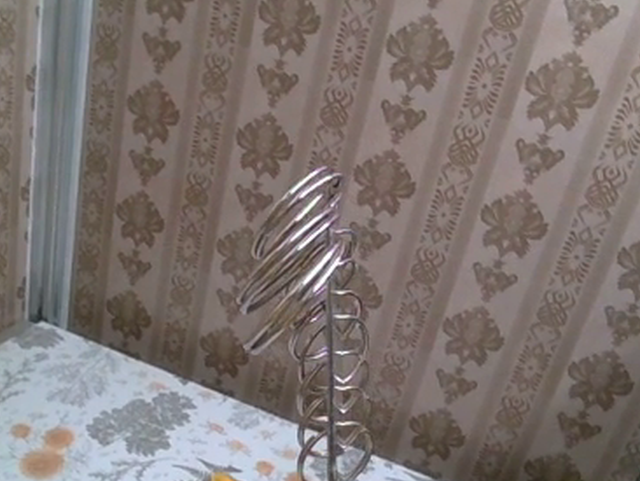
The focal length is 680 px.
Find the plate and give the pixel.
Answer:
[331, 378]

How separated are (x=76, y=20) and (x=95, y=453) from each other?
478 millimetres

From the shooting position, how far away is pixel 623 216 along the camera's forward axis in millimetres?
670

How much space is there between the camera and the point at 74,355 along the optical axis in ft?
2.684

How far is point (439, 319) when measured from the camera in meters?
0.758

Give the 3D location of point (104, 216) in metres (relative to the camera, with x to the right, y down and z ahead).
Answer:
(-0.273, -0.030, 0.863)

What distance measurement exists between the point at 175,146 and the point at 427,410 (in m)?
0.428

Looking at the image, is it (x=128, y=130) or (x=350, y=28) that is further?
(x=128, y=130)

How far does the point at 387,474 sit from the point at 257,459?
0.478ft

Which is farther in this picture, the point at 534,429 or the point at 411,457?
the point at 411,457

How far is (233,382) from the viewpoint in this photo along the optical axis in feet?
2.860

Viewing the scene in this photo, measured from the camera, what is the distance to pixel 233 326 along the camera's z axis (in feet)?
2.780

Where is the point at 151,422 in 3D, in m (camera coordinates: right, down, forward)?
(-0.185, 0.200, 0.733)

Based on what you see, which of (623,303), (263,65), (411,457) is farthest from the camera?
(411,457)

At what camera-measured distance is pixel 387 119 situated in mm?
718

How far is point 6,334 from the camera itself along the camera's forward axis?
0.826m

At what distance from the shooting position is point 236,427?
76.0 cm

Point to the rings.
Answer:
(313,292)
